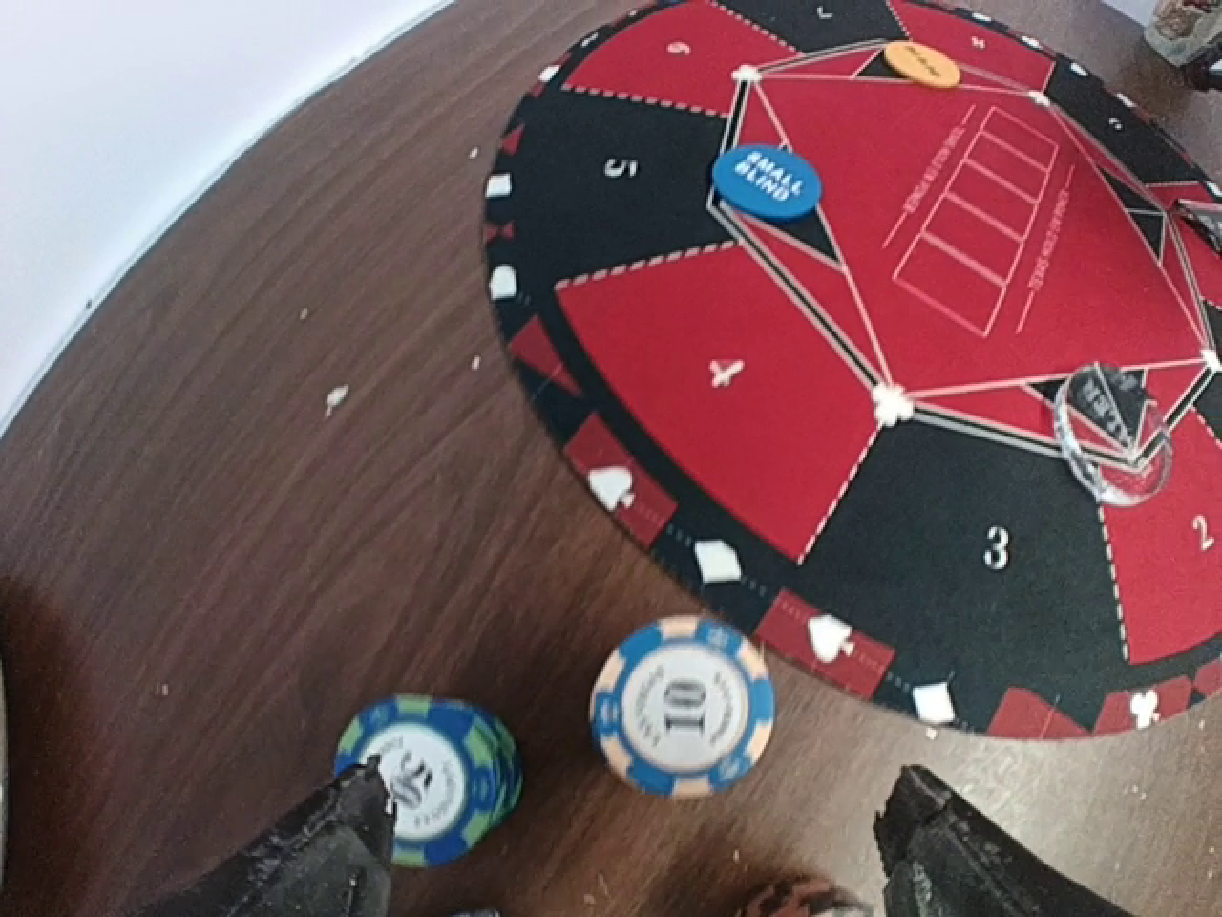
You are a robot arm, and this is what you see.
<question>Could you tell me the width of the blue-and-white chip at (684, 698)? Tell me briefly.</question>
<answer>About 4.1 centimetres.</answer>
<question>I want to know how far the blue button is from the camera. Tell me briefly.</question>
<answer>Estimated at 25.6 centimetres.</answer>
